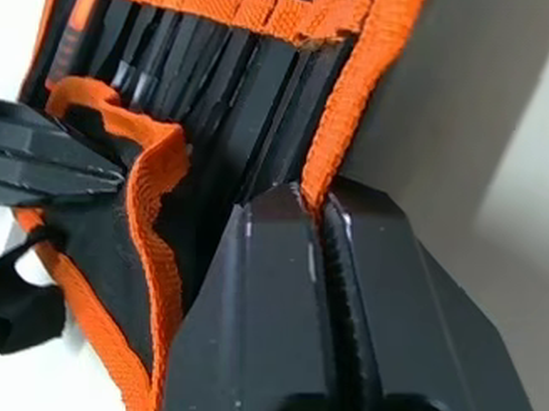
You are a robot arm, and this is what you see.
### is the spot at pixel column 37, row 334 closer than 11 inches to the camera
yes

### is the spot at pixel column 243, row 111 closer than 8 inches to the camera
yes

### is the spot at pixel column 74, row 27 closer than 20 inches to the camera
yes

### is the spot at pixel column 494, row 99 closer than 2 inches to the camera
no

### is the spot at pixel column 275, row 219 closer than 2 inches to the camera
no

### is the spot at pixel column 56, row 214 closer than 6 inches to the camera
no

